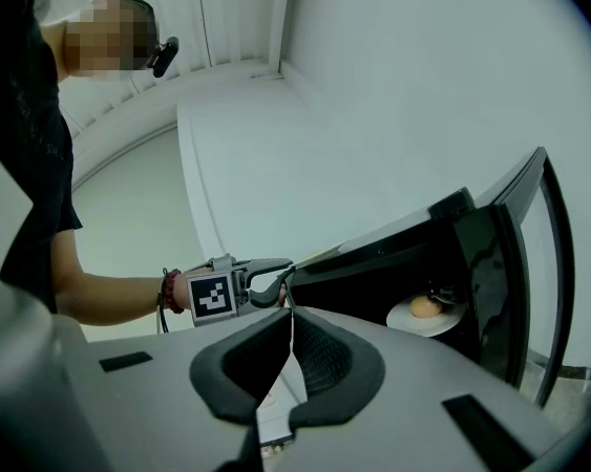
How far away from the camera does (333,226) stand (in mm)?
865

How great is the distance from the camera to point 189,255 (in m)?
0.883

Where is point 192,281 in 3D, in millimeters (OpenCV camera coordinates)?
(-118, 53, 162)

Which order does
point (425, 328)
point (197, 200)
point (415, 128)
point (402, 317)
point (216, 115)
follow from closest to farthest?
point (425, 328)
point (402, 317)
point (415, 128)
point (197, 200)
point (216, 115)

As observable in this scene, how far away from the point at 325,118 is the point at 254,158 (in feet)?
1.965

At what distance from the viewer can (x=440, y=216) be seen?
0.324 ft

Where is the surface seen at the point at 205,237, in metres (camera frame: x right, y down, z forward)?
(-0.456, 0.010, 0.739)

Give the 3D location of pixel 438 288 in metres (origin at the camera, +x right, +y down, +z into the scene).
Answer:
(0.195, 0.075, 0.169)

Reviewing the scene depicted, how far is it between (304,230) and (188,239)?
0.734 metres

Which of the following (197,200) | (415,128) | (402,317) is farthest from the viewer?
(197,200)

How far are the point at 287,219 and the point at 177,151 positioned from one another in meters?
1.083

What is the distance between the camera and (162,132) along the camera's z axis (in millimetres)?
1010

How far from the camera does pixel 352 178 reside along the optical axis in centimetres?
94.6

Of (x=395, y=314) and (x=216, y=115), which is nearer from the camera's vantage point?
(x=395, y=314)

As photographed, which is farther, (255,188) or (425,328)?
(255,188)

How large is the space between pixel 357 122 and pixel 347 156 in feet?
0.746

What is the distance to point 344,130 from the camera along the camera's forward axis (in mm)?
874

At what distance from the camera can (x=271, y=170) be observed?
2.899ft

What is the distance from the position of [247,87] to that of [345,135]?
1.000m

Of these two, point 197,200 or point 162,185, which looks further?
point 162,185

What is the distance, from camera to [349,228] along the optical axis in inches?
34.47

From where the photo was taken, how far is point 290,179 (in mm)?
886

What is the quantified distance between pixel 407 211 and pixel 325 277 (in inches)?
29.10
